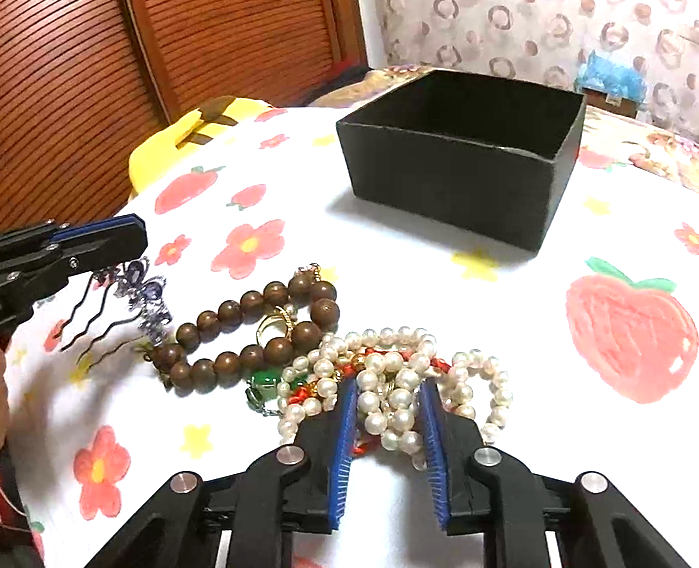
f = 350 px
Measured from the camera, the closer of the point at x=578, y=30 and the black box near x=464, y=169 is the black box near x=464, y=169.
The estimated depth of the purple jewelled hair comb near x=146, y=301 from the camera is 6.5 inches.
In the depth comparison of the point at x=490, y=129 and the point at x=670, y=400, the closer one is the point at x=670, y=400.
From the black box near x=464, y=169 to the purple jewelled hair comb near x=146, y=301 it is 7.0 inches.
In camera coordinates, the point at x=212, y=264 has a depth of 8.8 inches.
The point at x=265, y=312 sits 7.2 inches from the camera.
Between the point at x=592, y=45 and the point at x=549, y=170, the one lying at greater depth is the point at x=592, y=45.
